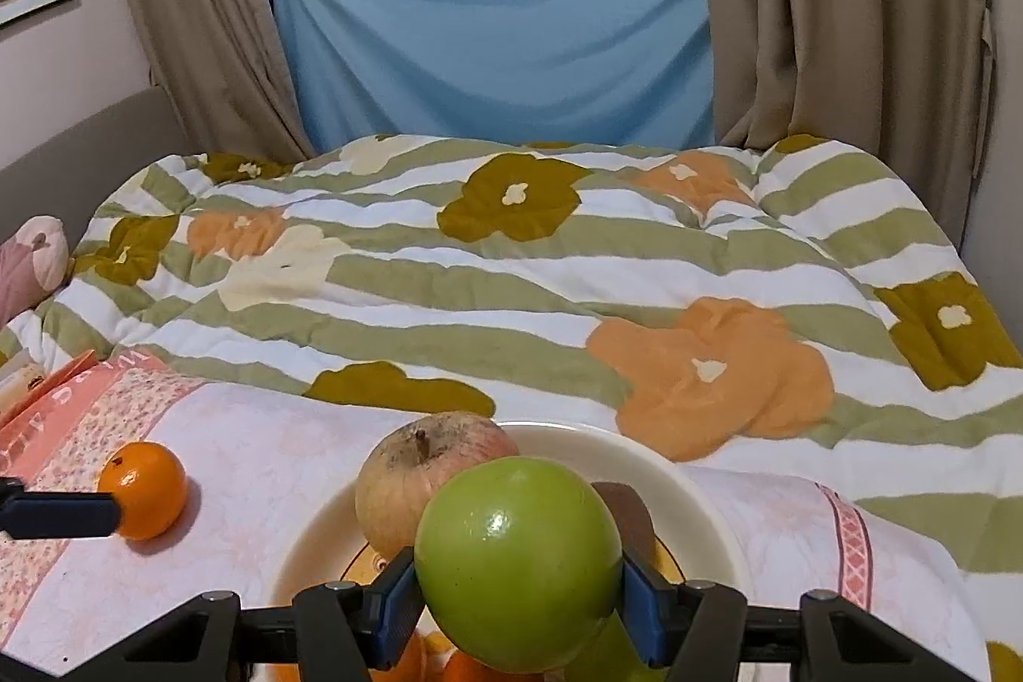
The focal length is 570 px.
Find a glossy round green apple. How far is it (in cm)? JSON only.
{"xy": [519, 560], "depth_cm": 10.9}
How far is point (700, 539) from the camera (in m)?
0.220
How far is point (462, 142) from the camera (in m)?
1.007
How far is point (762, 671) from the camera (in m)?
0.183
